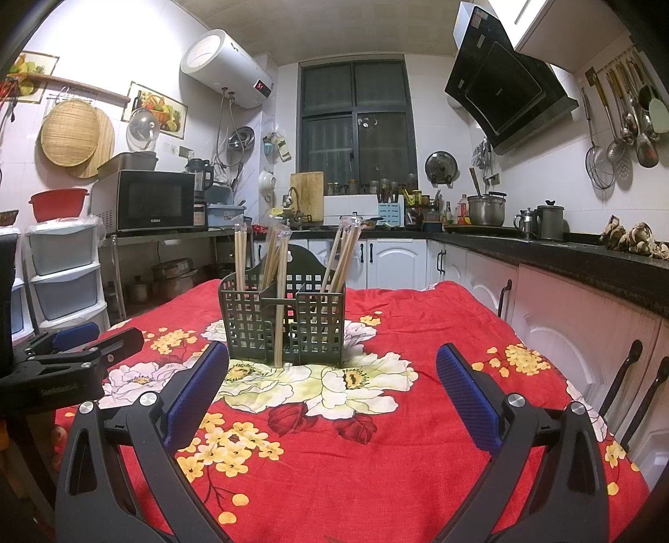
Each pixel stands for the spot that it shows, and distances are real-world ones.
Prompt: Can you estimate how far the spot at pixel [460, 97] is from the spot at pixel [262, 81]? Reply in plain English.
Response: I get 5.1 feet.

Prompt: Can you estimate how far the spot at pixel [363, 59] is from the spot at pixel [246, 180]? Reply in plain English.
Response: I get 6.0 feet.

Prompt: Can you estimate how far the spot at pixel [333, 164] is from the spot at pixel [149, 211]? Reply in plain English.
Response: I get 6.2 feet.

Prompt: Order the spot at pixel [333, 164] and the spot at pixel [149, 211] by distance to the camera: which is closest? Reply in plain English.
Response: the spot at pixel [149, 211]

